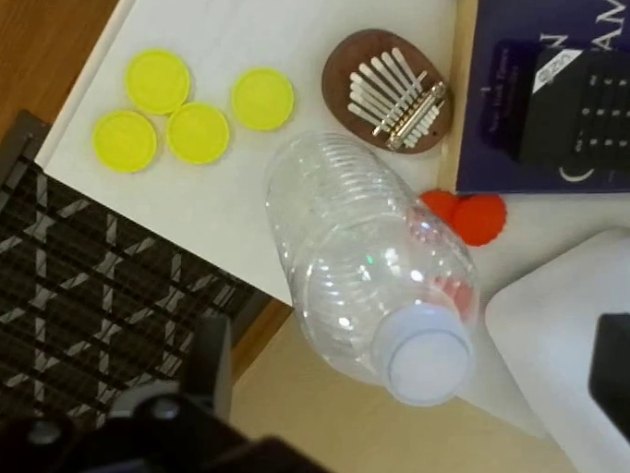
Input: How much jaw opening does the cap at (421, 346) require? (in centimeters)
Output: 2.6
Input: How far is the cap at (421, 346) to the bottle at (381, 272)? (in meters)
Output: 0.031
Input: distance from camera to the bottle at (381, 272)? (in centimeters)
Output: 20.3
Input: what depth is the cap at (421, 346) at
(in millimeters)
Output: 181
